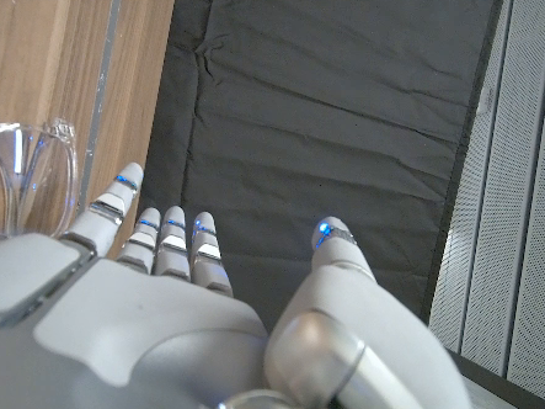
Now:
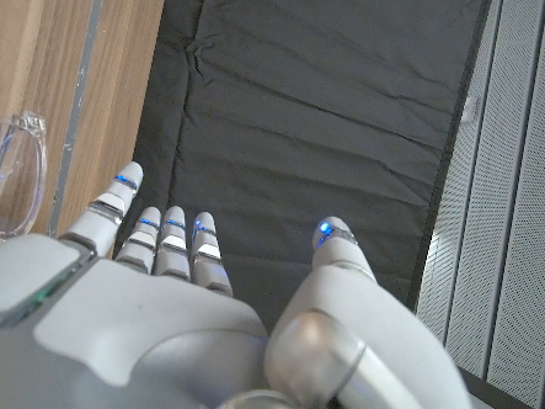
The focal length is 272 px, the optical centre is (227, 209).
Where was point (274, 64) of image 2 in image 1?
[284, 62]
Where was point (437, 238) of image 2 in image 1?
[452, 234]
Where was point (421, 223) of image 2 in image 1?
[437, 219]
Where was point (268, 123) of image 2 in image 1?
[279, 122]
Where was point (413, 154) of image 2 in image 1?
[428, 149]
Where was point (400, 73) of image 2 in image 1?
[412, 66]
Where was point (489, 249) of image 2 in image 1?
[506, 245]
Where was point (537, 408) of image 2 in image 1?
out of view
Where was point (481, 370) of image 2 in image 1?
[501, 367]
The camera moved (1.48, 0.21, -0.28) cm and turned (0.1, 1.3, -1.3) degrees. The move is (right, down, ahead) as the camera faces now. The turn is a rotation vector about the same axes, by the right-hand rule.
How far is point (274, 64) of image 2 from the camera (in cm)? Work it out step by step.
Match in image 1: (284, 62)
Lens distortion: small, but non-square pixels can throw off triangulation
Depth ~ 65.8 cm
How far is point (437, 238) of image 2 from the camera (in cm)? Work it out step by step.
Match in image 1: (452, 234)
Lens distortion: small
Corrected for the turn = (452, 234) rotated by (-0.1, -1.3, 1.3) degrees = (441, 239)
Shift in x = 441 - 437 = 4 px, too small to triangulate
Depth ~ 148.0 cm
